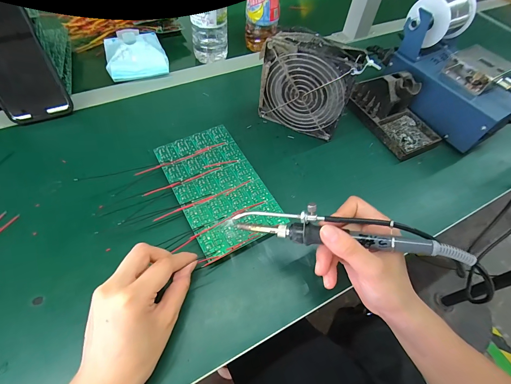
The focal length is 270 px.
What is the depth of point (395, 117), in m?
0.361
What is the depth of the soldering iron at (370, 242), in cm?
23.9
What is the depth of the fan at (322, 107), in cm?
36.6
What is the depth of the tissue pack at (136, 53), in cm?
45.3
